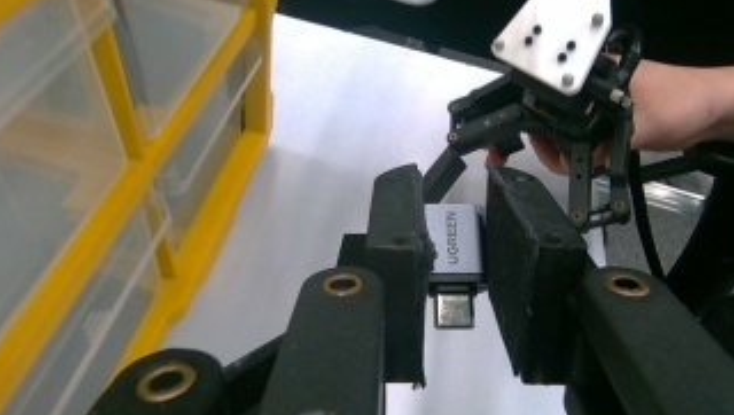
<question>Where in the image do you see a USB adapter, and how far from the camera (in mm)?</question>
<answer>455,255, 97 millimetres</answer>
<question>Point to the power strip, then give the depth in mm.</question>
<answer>I'd need a view that shows the power strip, and this one doesn't.</answer>
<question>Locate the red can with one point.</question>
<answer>I can't see the red can here.</answer>
